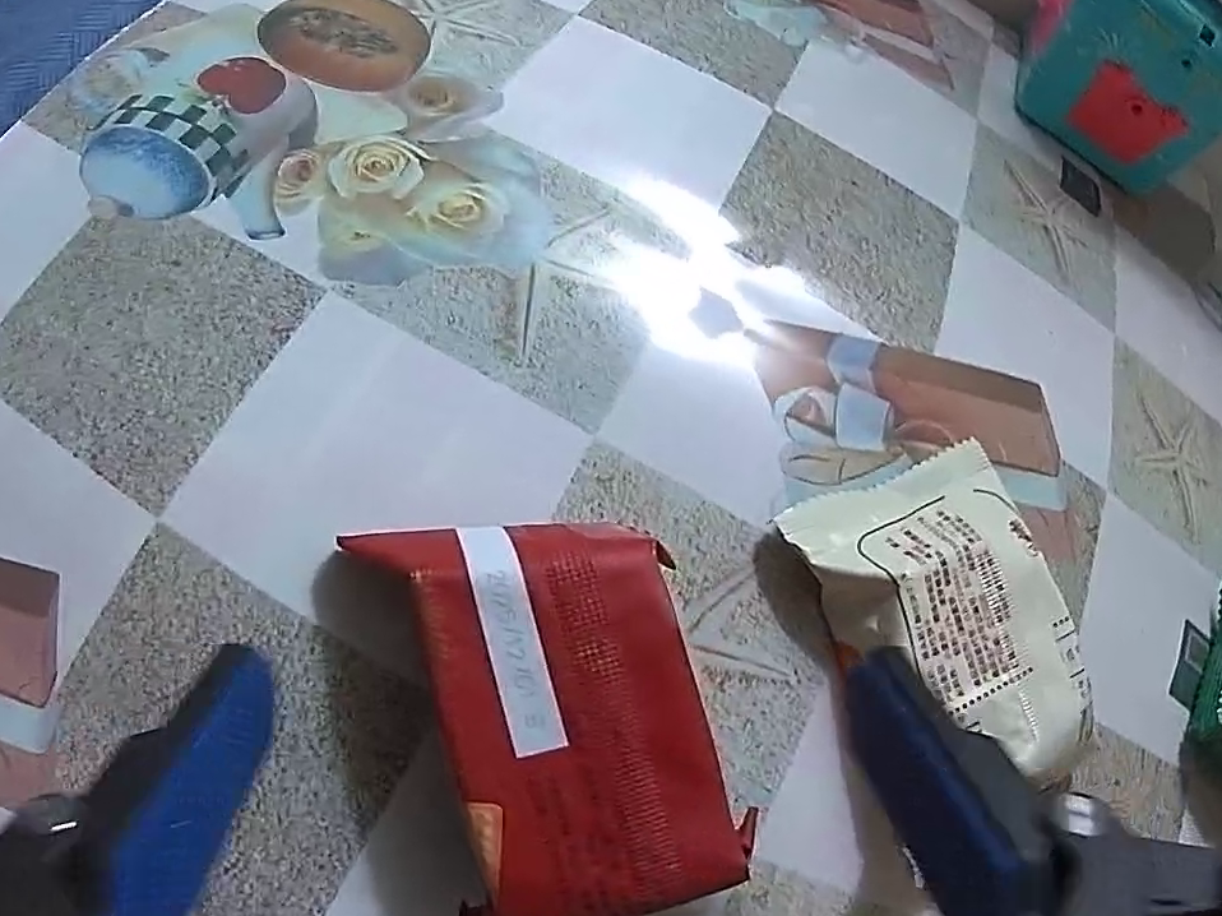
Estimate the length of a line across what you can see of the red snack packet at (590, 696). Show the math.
True span ≈ 4.1 cm
Endpoints: (441, 742), (692, 665)
Span in pixels = √((692 - 441)² + (742 - 665)²) = 263 px
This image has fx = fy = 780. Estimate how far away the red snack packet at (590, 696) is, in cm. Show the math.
Depth = focal length × true span / span in pixels = 780 × 4.1 / 263 = 12.2 cm
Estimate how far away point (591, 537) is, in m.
0.13
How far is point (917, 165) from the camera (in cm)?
21.5
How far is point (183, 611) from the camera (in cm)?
13.4
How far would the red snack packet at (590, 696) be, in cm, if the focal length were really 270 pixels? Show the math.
Depth = focal length × true span / span in pixels = 270 × 4.1 / 263 = 4.2 cm
